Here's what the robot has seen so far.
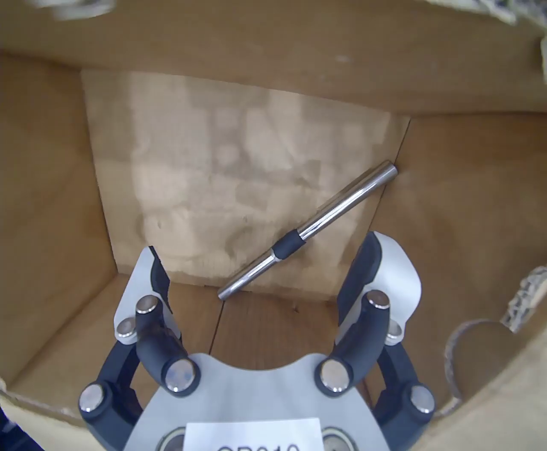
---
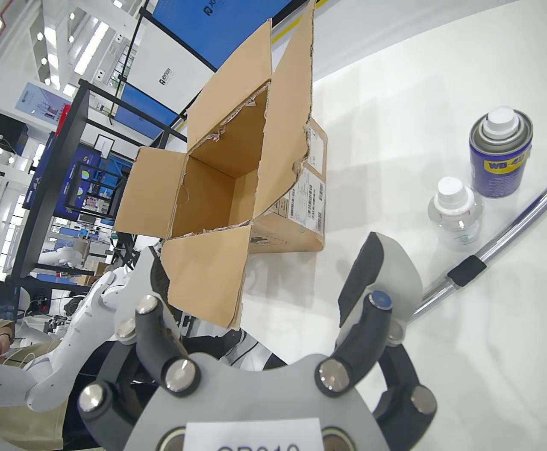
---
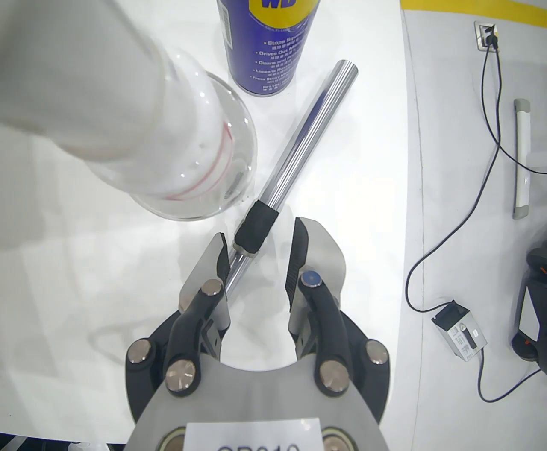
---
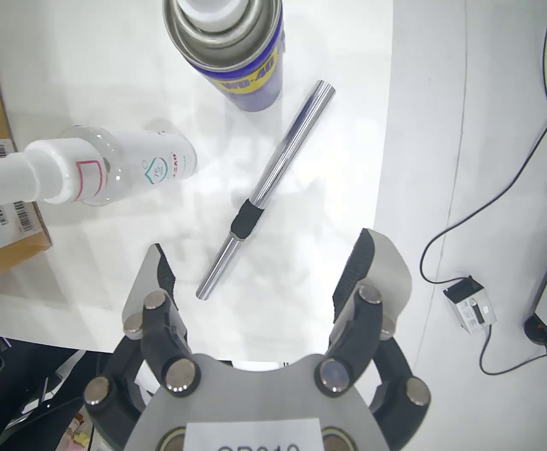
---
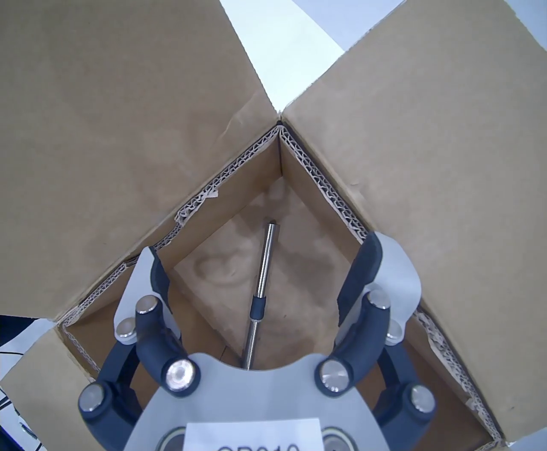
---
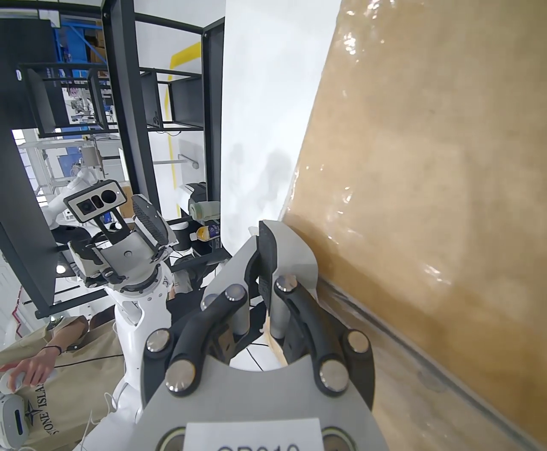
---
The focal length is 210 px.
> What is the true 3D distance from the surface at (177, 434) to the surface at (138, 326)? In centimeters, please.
37.5 cm
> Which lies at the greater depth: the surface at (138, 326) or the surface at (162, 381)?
the surface at (138, 326)
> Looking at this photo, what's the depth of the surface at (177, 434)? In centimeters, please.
4.7 cm
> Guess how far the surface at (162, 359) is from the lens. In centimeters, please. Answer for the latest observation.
6.4 cm
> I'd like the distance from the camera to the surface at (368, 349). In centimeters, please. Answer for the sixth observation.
6.4 cm
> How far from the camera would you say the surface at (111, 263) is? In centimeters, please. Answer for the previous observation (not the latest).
13.8 cm
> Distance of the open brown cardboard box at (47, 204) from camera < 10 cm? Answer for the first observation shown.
no
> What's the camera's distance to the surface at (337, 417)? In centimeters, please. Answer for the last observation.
4.8 cm
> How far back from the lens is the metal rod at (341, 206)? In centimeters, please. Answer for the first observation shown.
19.6 cm
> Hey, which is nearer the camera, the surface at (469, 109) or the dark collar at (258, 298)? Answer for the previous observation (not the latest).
the surface at (469, 109)
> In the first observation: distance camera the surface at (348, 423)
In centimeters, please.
4.9 cm
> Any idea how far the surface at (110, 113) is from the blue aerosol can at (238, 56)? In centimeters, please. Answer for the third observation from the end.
16.5 cm
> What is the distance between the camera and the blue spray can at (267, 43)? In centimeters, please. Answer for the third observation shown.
8.5 cm
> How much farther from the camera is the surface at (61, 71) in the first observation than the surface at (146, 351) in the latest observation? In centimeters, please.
8.4 cm
